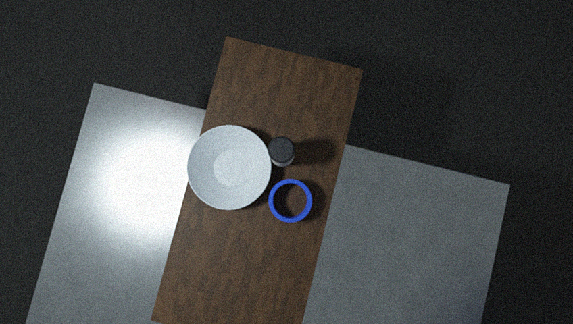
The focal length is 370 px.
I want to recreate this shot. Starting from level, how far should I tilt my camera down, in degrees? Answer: 86
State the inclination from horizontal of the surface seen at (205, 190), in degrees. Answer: 41
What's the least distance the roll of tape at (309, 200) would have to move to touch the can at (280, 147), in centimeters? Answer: 3.0
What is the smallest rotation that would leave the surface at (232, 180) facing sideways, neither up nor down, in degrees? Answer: 90
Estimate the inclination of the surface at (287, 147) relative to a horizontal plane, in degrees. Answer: 0
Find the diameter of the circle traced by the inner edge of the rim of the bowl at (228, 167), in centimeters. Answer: 17.8
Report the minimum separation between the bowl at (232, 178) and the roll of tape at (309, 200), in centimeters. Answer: 1.4
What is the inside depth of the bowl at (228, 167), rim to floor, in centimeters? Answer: 4.1
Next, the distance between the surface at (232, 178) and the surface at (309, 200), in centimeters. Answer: 18.2
